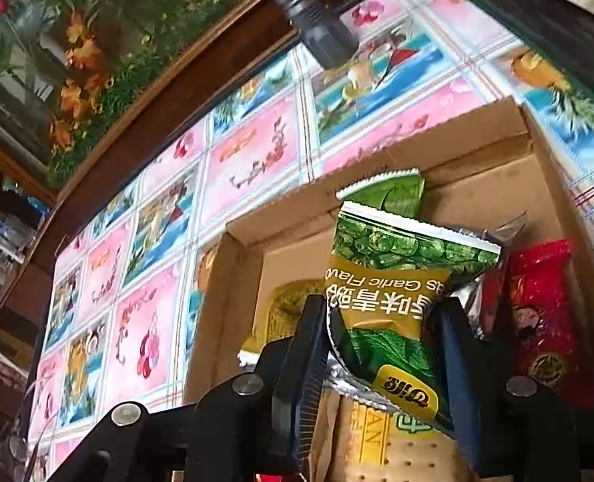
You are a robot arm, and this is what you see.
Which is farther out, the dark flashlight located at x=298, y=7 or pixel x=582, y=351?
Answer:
I'd go with the dark flashlight located at x=298, y=7.
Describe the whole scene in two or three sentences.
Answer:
A black two-jawed gripper holds a green and gold snack packet over an open cardboard box containing other packaged snacks, including a red packet and a cracker pack. The box sits on a table covered with a colourful cloth patterned with pink panels and beach scenes. Orange flowers and greenery can be seen beyond the table's edge.
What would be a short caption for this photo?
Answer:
Gripper holding a snack packet over a cardboard box
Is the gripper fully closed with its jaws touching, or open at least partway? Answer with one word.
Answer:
Open
